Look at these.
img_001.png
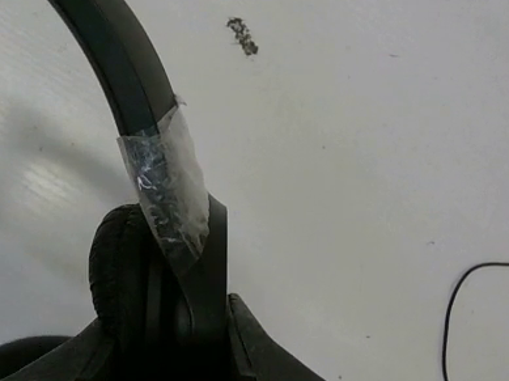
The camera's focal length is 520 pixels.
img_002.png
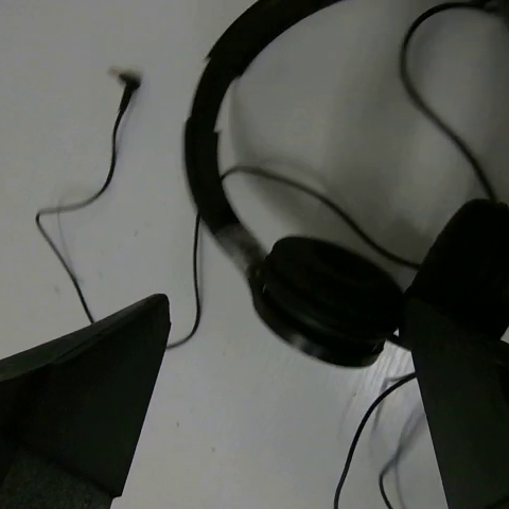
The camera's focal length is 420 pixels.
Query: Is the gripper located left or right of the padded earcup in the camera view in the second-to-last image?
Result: right
